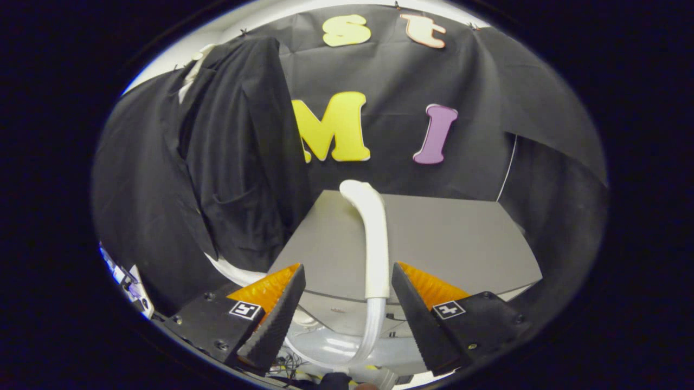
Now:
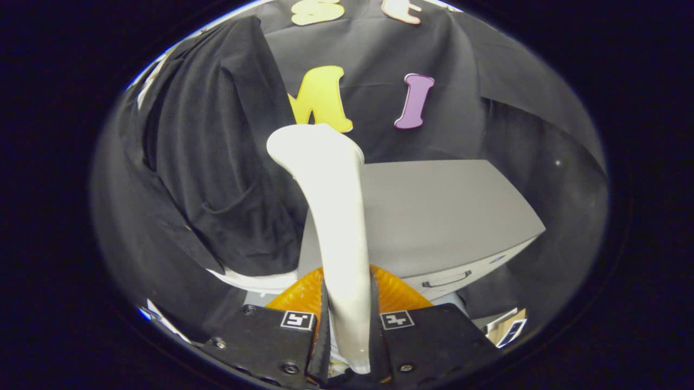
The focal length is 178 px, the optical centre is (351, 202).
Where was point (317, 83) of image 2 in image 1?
[340, 108]
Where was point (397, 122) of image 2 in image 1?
[416, 156]
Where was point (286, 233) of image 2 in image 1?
[274, 237]
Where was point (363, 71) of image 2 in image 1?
[385, 100]
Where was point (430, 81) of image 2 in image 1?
[454, 114]
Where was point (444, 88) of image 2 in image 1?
[467, 122]
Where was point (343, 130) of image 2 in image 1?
[361, 159]
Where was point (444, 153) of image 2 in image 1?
[462, 192]
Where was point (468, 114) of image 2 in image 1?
[490, 151]
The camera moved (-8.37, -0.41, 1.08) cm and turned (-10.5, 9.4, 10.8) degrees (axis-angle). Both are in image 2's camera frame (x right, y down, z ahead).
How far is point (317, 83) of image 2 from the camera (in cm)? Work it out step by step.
In image 1: (340, 108)
Lens distortion: too large to triangulate
Depth ≈ 43.3 cm
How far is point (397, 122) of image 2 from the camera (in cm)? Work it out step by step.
In image 1: (416, 156)
Lens distortion: too large to triangulate
Depth ≈ 62.8 cm
